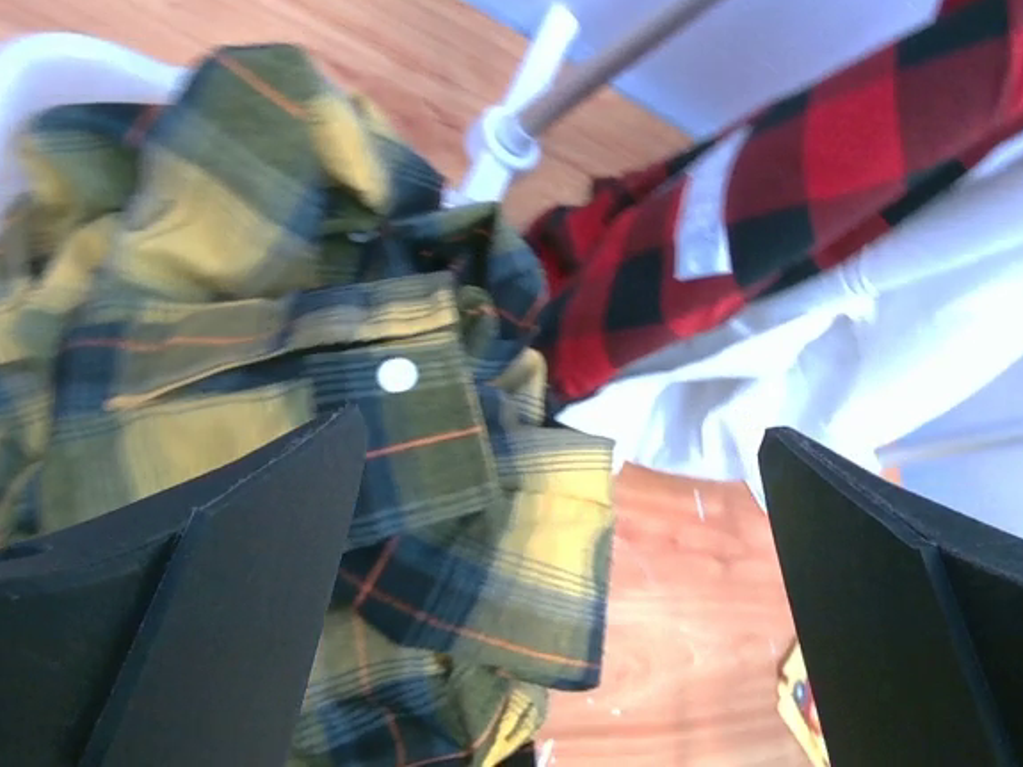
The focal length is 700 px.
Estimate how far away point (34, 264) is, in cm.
27.5
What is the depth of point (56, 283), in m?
0.262
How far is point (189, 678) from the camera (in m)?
0.080
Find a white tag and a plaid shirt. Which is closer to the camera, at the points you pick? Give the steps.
White tag: at (700, 232), depth: about 30.6 cm
Plaid shirt: at (845, 157), depth: about 26.1 cm
Comparison: 26.1 < 30.6
Closer to the camera: plaid shirt
